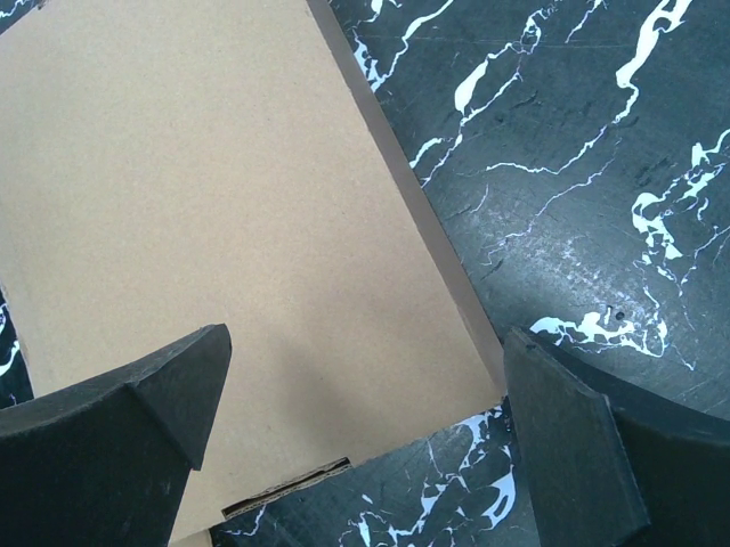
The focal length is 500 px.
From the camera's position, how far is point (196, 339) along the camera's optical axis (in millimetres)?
130

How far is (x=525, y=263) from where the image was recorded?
22.5cm

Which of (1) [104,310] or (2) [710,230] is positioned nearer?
(2) [710,230]

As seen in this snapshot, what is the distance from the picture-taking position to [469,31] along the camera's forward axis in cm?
24.1

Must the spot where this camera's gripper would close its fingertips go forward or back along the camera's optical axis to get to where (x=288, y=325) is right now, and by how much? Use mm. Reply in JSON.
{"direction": "forward", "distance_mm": 44}

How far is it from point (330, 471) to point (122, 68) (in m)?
0.197

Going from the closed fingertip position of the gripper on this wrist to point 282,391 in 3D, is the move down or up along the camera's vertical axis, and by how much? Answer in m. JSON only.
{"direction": "down", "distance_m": 0.026}

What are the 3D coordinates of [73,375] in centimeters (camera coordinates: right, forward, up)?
(-13.1, 22.7, -4.6)

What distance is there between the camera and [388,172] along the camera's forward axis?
185 mm

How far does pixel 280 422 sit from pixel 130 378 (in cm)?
9.9

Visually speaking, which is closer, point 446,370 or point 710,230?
point 446,370

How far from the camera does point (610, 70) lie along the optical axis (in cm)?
21.8

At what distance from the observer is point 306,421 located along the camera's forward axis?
0.188m

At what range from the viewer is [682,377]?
20.0 cm

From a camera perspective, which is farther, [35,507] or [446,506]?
[446,506]

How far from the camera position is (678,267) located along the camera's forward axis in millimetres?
204

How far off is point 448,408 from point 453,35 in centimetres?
18.0

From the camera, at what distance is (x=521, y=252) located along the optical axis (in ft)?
0.740

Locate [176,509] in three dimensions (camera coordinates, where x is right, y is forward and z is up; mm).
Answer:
(-43, 114, -54)

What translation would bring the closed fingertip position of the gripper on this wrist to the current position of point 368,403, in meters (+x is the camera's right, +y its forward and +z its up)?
(0.002, 0.031, -0.029)

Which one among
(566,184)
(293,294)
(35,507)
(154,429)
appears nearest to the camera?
(35,507)

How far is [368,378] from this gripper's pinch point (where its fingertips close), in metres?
0.038

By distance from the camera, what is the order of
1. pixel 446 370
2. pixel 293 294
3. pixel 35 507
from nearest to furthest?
pixel 35 507 → pixel 446 370 → pixel 293 294

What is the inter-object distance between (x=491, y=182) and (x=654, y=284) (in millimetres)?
85

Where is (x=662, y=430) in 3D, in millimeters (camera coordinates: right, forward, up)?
(42, 67, -22)

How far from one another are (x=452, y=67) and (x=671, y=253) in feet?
0.438

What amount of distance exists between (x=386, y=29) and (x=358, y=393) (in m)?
0.186
